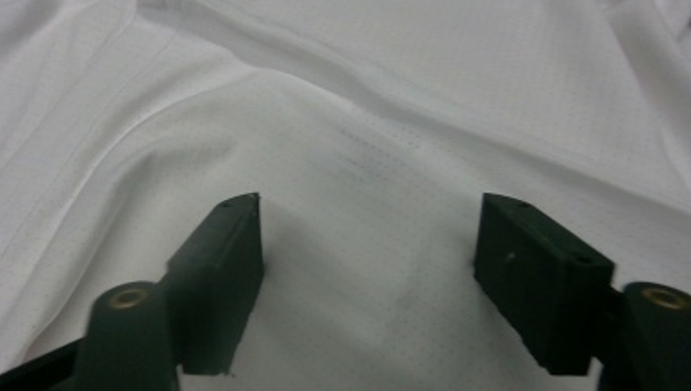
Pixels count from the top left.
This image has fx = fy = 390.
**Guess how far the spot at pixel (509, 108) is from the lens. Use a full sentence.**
The estimated depth of the spot at pixel (509, 108) from the camera is 15.3 cm.

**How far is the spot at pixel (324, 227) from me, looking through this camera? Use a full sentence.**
The distance from the camera to the spot at pixel (324, 227) comes out to 13.4 cm.

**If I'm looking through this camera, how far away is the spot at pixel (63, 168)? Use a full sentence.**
Looking through the camera, the spot at pixel (63, 168) is about 14.2 cm away.

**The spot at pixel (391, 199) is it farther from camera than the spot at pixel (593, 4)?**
no

